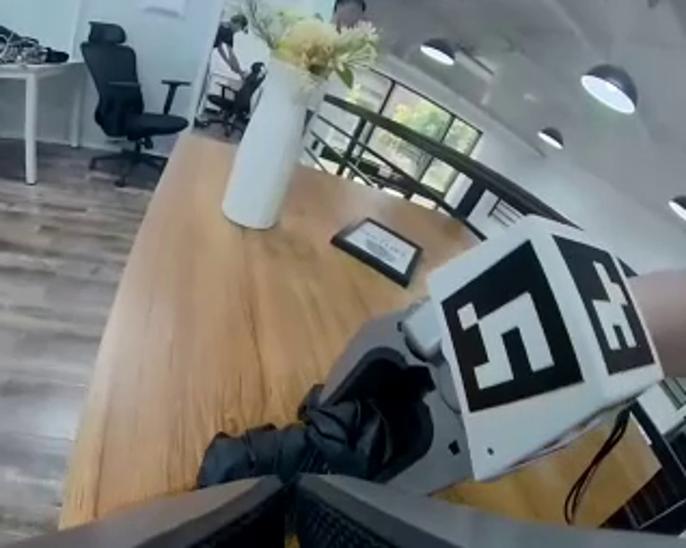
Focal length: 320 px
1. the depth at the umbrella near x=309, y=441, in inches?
Roughly 7.5 inches.
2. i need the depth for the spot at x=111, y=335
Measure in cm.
Roughly 22.9 centimeters.
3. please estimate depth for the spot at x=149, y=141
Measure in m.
Roughly 2.190 meters.
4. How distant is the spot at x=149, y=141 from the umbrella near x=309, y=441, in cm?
Roughly 272.4 centimeters.
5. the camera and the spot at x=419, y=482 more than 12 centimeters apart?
Yes.
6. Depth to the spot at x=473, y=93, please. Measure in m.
Roughly 5.622 meters.
